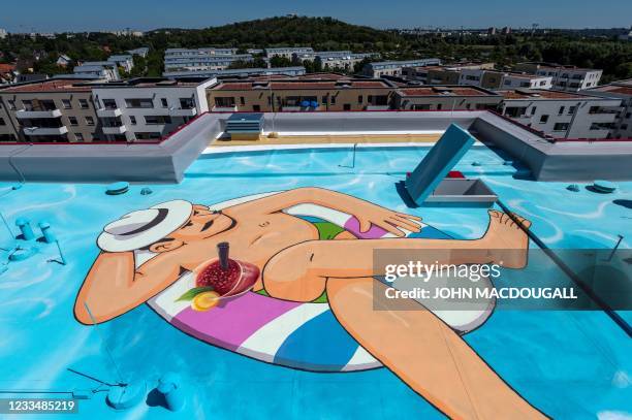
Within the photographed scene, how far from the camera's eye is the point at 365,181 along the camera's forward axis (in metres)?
18.6

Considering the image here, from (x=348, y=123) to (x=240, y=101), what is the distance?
111ft

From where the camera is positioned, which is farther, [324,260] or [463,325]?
[324,260]

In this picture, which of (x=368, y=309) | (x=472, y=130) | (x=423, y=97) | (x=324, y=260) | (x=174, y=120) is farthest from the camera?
(x=174, y=120)

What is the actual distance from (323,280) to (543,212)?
1221cm

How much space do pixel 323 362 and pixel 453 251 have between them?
24.1 ft

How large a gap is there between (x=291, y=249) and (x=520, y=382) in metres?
8.51

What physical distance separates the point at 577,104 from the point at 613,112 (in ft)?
35.2

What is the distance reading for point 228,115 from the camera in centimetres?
2569

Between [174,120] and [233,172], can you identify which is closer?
[233,172]

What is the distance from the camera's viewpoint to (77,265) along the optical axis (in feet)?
40.5

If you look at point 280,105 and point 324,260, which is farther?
point 280,105

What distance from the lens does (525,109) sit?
5306 centimetres

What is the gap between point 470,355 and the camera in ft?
29.3

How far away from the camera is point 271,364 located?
869cm

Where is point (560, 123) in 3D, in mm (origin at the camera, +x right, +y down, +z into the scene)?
(44527, -15815, 56656)

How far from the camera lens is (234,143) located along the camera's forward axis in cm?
2384

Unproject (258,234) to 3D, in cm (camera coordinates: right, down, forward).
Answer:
(-257, 111, 1395)

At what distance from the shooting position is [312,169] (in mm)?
19797

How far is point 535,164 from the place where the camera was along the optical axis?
1875cm

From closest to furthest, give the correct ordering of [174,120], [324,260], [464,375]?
[464,375]
[324,260]
[174,120]

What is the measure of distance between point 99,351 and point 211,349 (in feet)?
10.8

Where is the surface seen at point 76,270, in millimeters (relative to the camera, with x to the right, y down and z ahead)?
(-9304, 2371, 12094)
